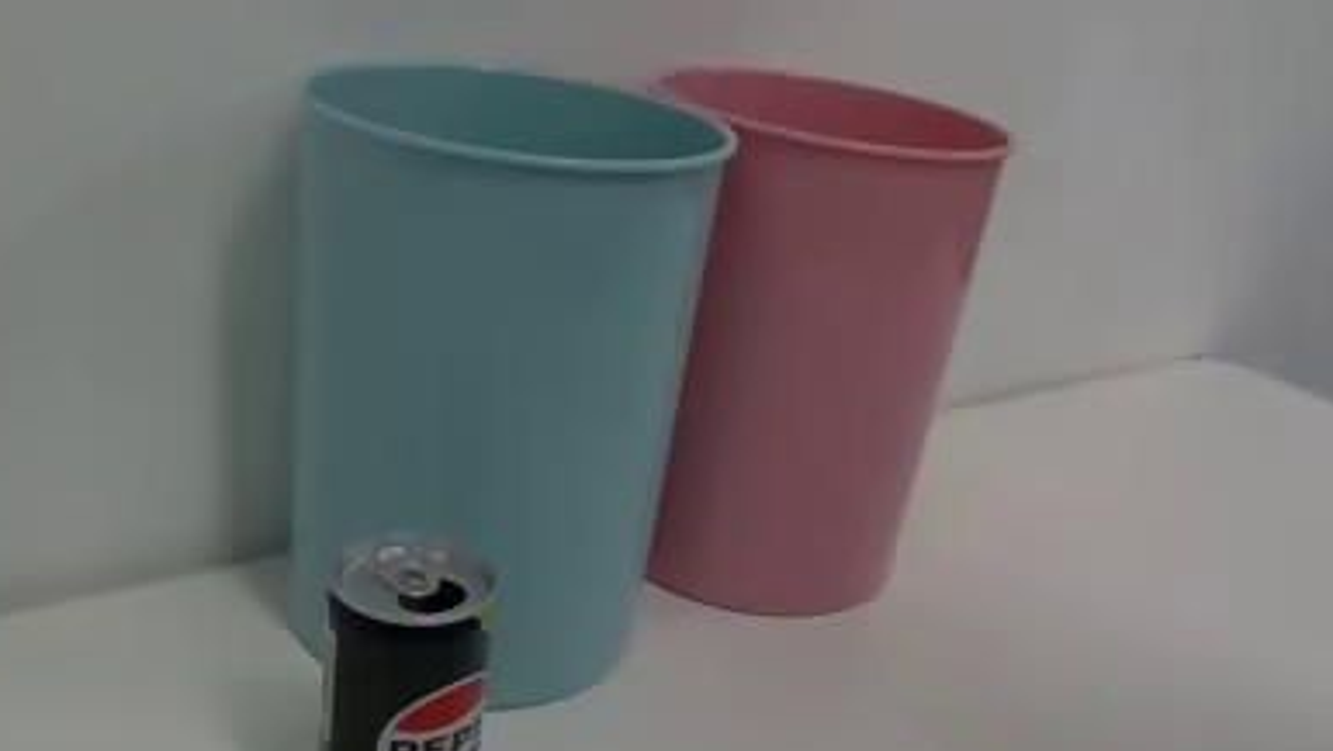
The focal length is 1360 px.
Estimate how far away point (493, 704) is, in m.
0.534
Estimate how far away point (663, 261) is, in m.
0.481
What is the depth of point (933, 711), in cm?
57.3
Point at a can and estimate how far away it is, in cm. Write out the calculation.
Pixel: (410, 645)
Endpoints: (322, 702), (484, 712)
Apparent span = √((484 - 322)² + (712 - 702)²) = 162 px
True span ≈ 5.1 cm
Depth = focal length × true span / apparent span = 1360 × 5.1 / 162 = 42.8 cm
